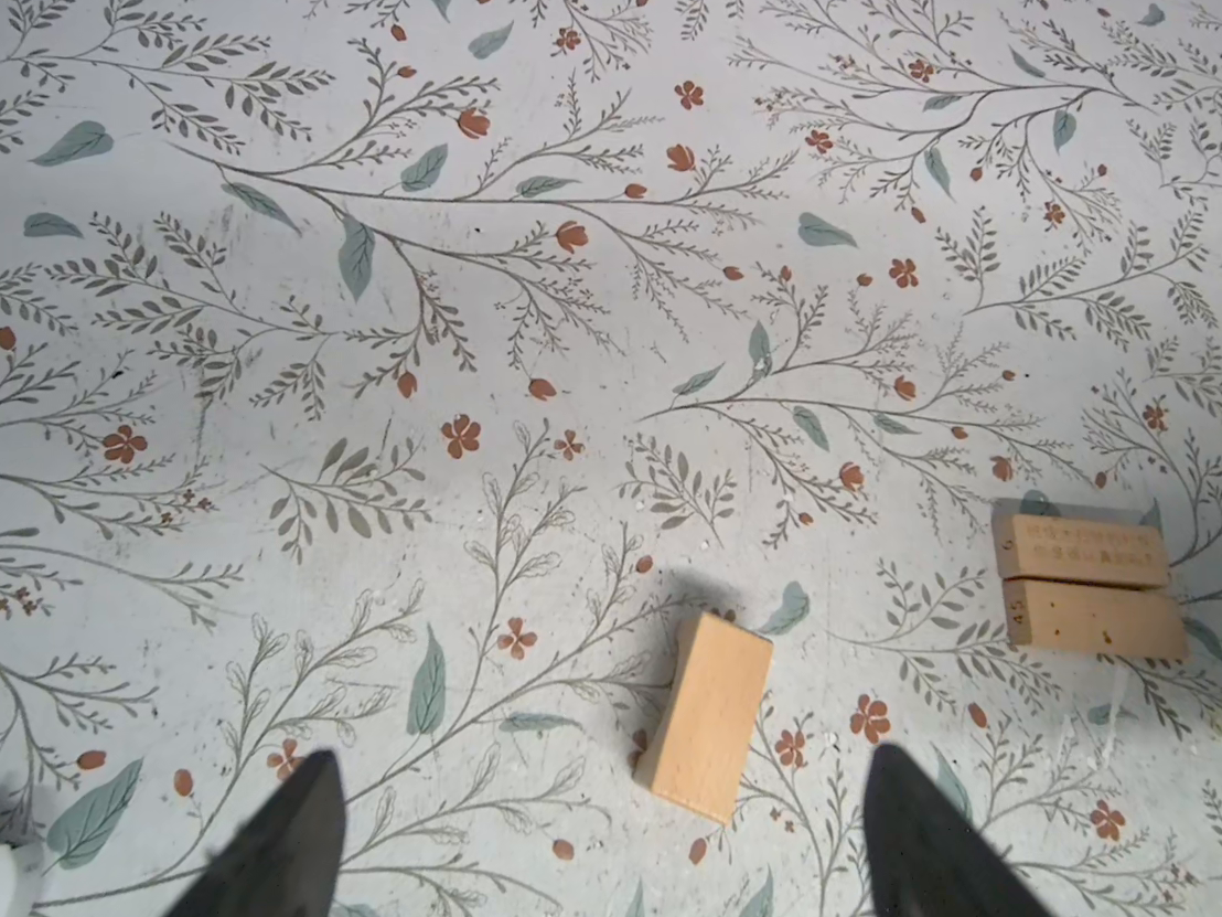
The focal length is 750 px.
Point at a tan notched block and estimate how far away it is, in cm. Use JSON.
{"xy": [1047, 546], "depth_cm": 32.5}
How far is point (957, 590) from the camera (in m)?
0.326
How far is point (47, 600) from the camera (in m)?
0.266
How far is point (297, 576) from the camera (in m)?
0.283
